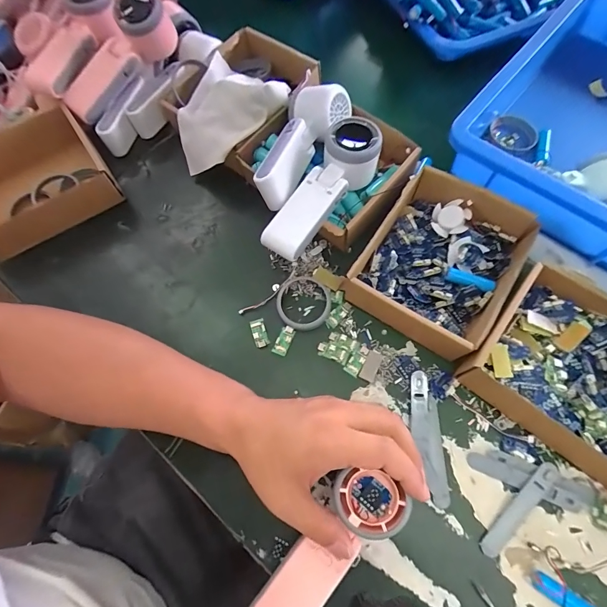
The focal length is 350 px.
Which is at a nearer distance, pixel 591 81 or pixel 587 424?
pixel 587 424

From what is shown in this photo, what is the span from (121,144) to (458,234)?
1.406ft

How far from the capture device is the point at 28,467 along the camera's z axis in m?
0.929

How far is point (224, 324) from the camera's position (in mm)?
386

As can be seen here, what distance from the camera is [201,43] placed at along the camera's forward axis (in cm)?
46.8

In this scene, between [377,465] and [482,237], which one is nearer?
[377,465]

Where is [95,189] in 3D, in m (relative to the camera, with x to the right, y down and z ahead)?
(-0.238, -0.130, 0.402)

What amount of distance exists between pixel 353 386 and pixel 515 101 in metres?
0.448

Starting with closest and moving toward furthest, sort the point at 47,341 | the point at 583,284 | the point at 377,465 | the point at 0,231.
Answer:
1. the point at 377,465
2. the point at 47,341
3. the point at 583,284
4. the point at 0,231

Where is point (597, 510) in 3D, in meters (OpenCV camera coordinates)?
(0.250, 0.176, 0.300)

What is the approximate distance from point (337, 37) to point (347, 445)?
772mm

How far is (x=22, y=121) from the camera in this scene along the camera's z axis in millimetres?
433

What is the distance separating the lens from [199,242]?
0.424 metres

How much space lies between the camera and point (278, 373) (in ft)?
1.221

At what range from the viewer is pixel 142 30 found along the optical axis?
1.366ft

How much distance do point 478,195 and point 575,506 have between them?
0.308 meters

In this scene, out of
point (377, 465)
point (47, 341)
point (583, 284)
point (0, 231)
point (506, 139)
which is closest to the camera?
point (377, 465)

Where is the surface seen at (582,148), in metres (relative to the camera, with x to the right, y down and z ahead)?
(0.349, -0.194, 0.441)

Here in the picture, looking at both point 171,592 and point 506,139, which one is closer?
point 171,592

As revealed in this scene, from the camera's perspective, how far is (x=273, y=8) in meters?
0.602

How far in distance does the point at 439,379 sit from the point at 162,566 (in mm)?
368

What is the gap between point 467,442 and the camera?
33.2cm

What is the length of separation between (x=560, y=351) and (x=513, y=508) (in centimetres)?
14.6
